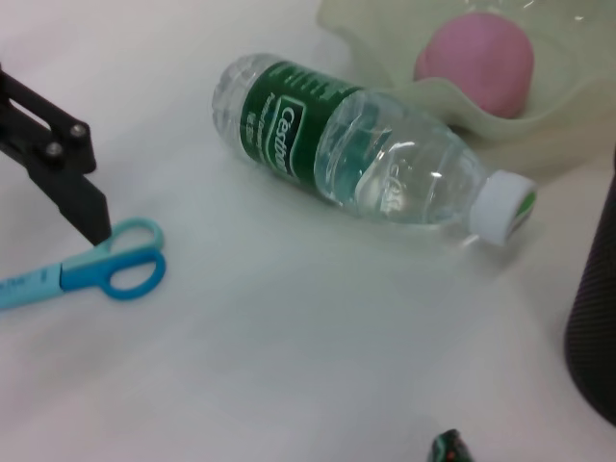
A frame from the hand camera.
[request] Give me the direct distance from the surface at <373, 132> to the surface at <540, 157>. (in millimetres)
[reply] 108
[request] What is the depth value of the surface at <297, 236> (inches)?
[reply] 12.3
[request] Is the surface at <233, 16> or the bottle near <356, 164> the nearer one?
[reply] bottle near <356, 164>
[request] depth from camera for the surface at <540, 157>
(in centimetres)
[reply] 32.3
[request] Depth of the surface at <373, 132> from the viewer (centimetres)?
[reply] 27.4
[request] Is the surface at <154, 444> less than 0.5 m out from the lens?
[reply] yes
